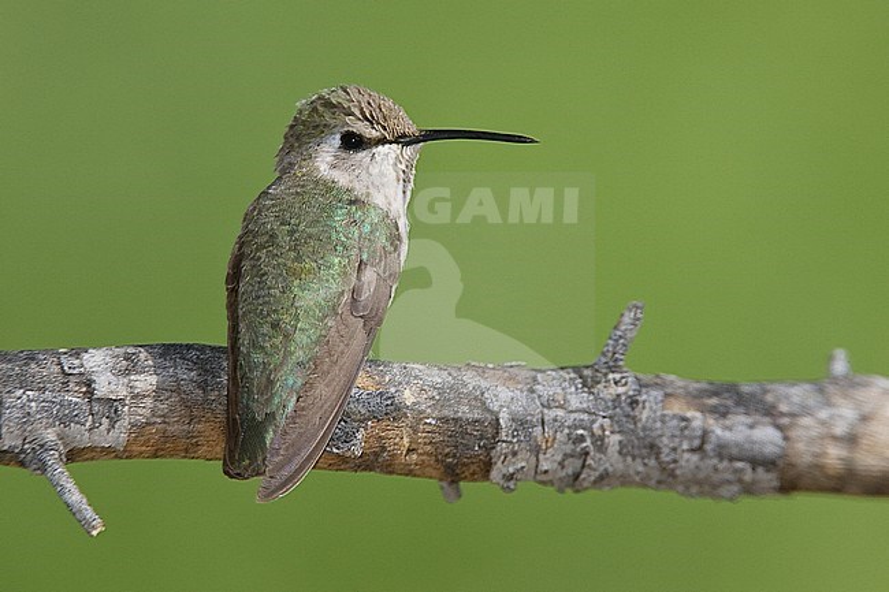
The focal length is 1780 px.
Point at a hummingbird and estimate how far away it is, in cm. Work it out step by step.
Position in the image: (317, 278)
Edges: (260, 499), (375, 93)
Size in pixels = sqrt((375 - 260)^2 + (499 - 93)^2) = 422 px
Real size: about 6.2 cm
Distance from the camera = focal length * real size / size in pixels = 1780 * 6.2 / 422 = 26.2 cm
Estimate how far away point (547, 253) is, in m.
0.352
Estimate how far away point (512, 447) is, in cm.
26.0
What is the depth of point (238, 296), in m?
0.259
